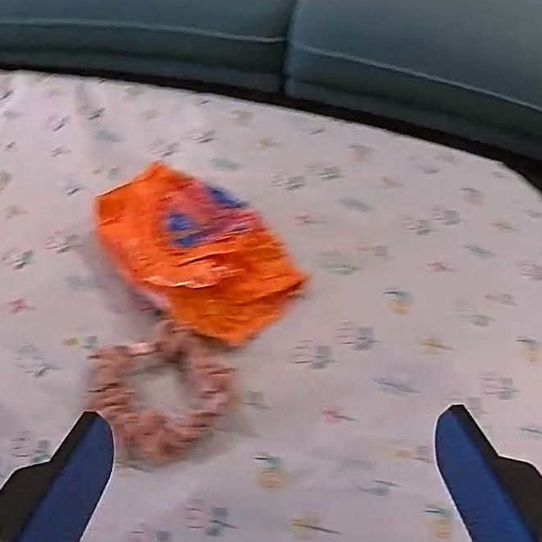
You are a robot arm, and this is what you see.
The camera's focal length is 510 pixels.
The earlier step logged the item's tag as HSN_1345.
**Question:** Give me the range from the camera to the crumpled orange wrapper seen at column 200, row 252. Give it in inches.
**Answer:** ~11.0 in

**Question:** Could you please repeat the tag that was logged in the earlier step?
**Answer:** HSN_1345

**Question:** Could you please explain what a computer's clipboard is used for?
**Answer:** It temporarily holds copied or cut content so that it can be pasted elsewhere.

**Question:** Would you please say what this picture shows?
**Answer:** An orange and blue wrapper and a pinkish scrunchie lie on a pale patterned cloth, with gripper fingers at the bottom edge.

**Question:** Sanity check: how long is the crumpled orange wrapper seen at column 200, row 252 really? Give it in inches.
**Answer:** ~5.0 in

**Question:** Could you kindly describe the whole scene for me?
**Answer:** A pale cloth with a small colourful print covers the surface, and a bright orange wrapper with blue markings rests on it beside a pinkish scrunchie. A dark blue-green cushioned piece runs along the top of the view. Two blue and black gripper fingers reach in from the lower corners.

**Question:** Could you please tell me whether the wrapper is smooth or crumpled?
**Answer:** Crumpled

